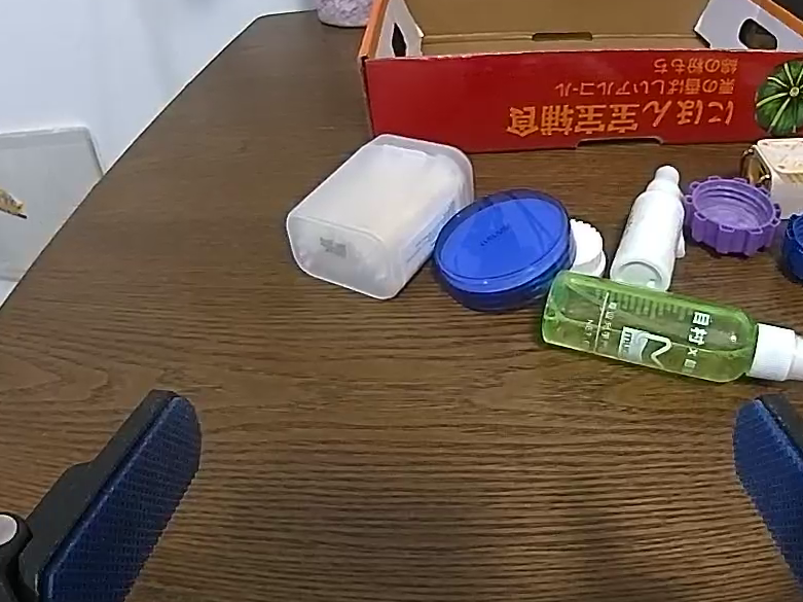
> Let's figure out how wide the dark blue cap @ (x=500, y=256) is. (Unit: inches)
2.5 in
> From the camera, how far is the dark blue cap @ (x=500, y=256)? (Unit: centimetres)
28.2 cm
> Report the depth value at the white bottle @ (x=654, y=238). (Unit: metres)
0.283 m
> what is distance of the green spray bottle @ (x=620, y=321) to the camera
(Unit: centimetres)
24.0 cm
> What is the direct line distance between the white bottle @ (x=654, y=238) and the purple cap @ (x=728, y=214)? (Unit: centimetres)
6.4 cm
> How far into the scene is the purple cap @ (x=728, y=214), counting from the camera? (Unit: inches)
12.5 in
